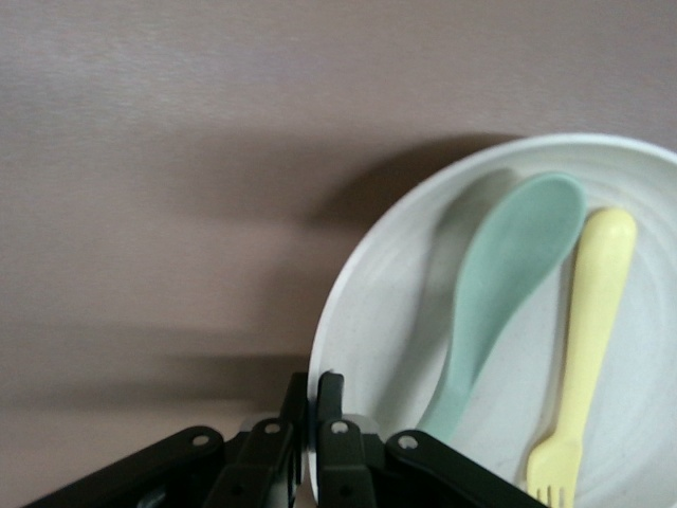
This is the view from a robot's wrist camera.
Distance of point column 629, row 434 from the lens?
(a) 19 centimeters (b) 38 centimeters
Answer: (a)
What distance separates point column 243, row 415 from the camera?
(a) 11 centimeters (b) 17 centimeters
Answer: (b)
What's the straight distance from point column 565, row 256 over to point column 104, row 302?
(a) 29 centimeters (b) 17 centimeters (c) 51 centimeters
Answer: (b)
